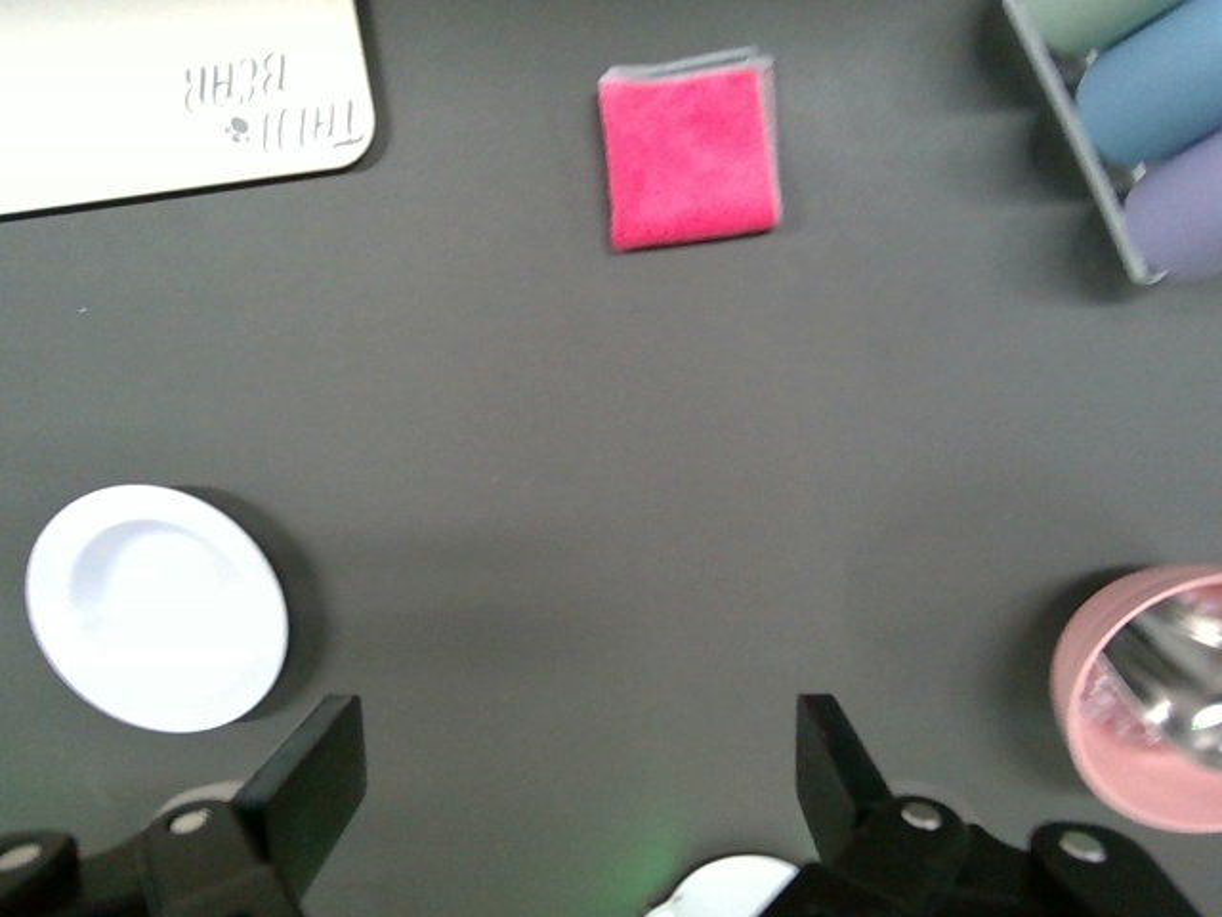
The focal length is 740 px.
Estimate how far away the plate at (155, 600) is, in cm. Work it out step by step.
True size ≈ 22.2 cm
Edge pixels: (60, 512), (253, 705)
Size in the image = √((253 - 60)² + (705 - 512)²) = 273 px
Distance = focal length × true size / size in the image = 740 × 22.2 / 273 = 60.2 cm
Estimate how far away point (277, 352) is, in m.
0.587
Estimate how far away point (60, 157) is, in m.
0.562
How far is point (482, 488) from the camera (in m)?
0.601
